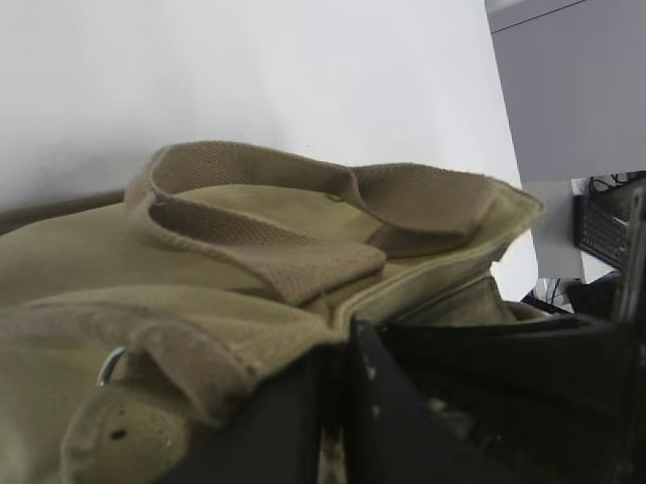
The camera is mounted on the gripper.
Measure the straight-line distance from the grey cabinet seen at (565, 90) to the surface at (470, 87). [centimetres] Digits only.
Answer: 60.2
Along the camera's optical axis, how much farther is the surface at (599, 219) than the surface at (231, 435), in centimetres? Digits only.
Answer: 113.9
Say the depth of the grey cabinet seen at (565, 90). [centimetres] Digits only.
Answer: 101.6
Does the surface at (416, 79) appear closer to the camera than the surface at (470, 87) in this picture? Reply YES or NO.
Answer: YES
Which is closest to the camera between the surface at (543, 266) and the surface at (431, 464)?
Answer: surface at (431, 464)
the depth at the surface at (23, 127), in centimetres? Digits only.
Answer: 22.2
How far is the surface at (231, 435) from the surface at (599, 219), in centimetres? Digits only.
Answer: 132.6
